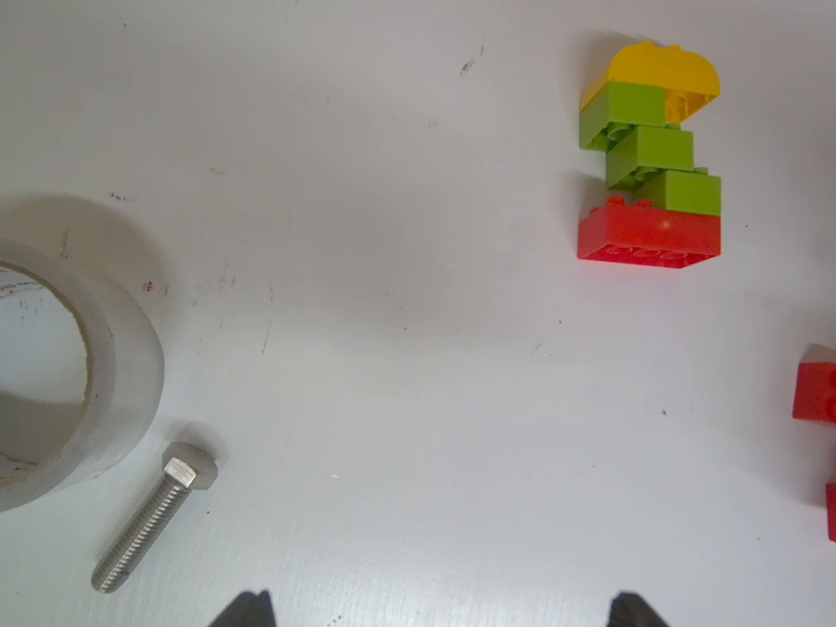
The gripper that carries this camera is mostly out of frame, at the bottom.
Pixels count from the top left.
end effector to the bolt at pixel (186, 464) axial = 9.7 centimeters.
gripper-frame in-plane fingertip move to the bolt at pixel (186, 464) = 10.9 centimeters left; 4.4 centimeters down.
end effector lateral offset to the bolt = 10.9 centimeters left.
